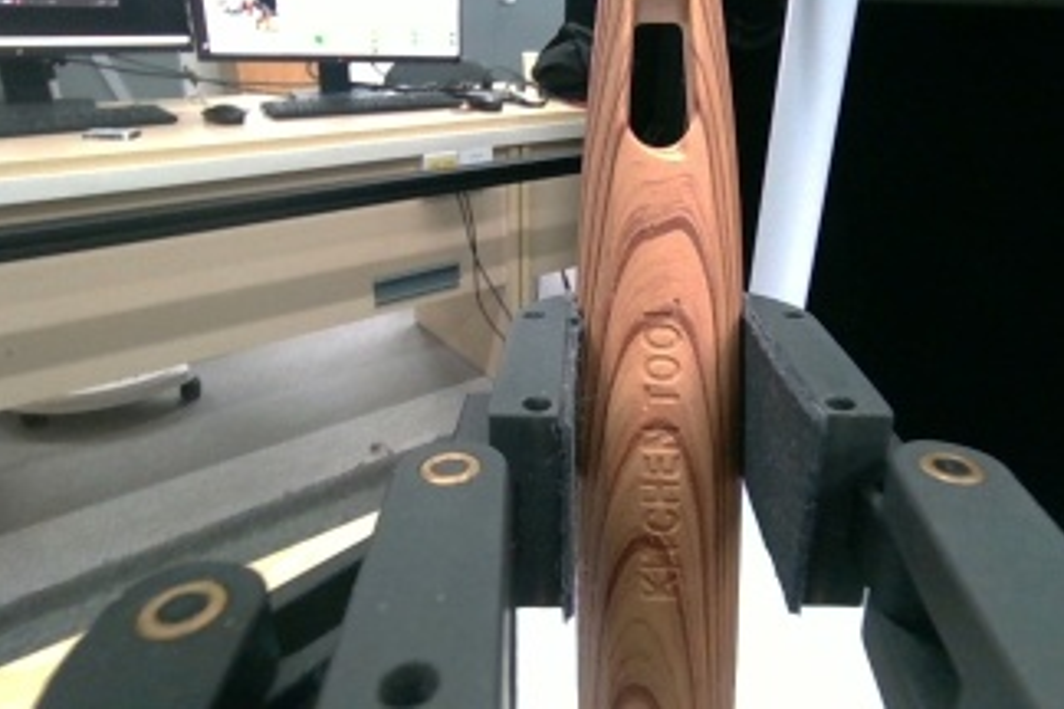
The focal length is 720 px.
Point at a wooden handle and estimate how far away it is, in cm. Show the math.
Position in the image: (661, 287)
Edges: (586, 329), (737, 329)
Size in the image = 737 - 586 = 151 px
Physical size ≈ 2.3 cm
Depth = focal length · physical size / size in the image = 720 · 2.3 / 151 = 11.0 cm
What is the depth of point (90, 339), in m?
1.240
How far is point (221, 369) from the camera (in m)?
1.919
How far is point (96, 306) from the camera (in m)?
1.232
